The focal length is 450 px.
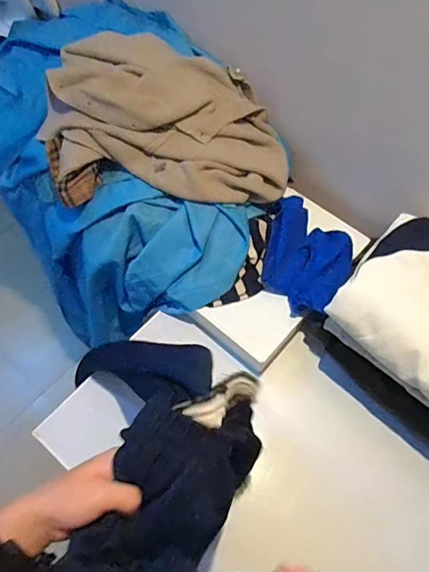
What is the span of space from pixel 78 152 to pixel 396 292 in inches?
20.14

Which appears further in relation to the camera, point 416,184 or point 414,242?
point 416,184

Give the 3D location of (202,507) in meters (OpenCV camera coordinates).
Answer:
(-0.011, 0.199, 0.400)

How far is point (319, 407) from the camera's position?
30.27 inches

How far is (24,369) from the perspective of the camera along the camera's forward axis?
1.49 metres

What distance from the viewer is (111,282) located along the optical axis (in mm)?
778

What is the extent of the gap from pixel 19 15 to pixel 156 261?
730mm

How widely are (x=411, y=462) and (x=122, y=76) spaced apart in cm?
74.1

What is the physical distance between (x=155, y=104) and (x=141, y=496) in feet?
1.85

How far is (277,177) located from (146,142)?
0.700 ft

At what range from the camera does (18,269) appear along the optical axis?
5.235ft

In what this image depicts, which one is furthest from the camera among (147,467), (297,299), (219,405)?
(297,299)

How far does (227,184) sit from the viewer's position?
2.344 feet

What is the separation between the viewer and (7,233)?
1.58 meters

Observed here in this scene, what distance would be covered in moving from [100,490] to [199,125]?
0.55 meters

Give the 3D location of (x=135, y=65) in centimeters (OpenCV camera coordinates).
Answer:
(-12.4, -34.3, 70.5)

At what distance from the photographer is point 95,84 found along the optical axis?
2.295ft

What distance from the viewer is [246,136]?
0.73 metres

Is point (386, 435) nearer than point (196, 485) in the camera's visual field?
No

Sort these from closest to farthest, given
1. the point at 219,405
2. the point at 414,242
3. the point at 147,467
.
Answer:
the point at 147,467 < the point at 219,405 < the point at 414,242

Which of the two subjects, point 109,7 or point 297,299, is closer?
point 297,299

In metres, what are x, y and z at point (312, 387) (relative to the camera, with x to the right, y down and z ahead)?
(0.171, 0.177, 0.778)

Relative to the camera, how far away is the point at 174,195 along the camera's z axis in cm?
70.7
